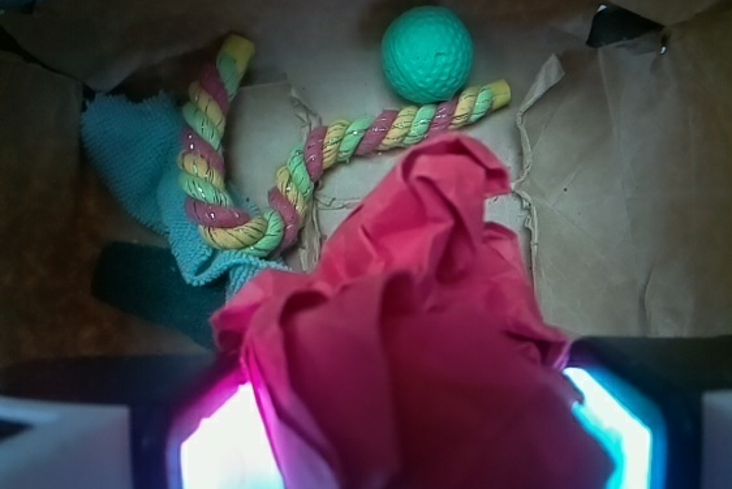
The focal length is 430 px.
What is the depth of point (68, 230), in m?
0.198
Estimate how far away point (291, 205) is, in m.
0.196
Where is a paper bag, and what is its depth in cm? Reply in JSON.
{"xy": [676, 172], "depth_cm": 19.4}
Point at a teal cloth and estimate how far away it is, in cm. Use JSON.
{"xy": [130, 161], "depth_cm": 19.3}
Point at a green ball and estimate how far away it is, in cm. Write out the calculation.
Location: (426, 55)
Edge pixels: (427, 5), (427, 104)
Size in the image = 104 - 5 = 99 px
Physical size: about 4.3 cm
Depth = focal length * physical size / size in the image = 430 * 4.3 / 99 = 18.7 cm
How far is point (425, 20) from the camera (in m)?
0.187
